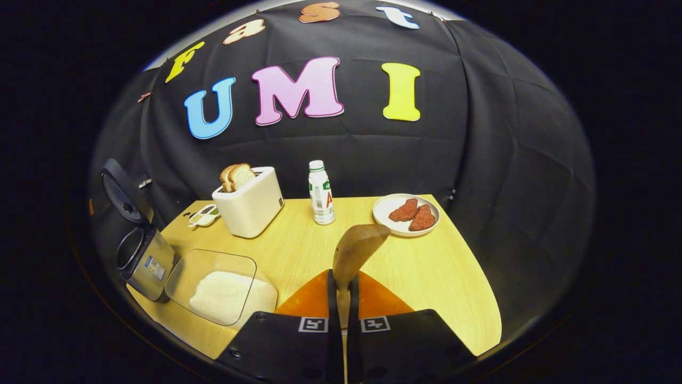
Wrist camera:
**the depth at point x=355, y=182 in mm? Leave out the unit.**
727

**the depth at point x=235, y=169 in mm? Leave out the unit.**
407

**the depth at point x=424, y=128 in mm? Leave out the unit.**
613

**the depth at point x=417, y=229 in mm? Leave out the unit.**
413

**the depth at point x=464, y=217 in mm? Leave out the unit.**
705

**the depth at point x=371, y=109 in mm? Leave out the unit.**
579

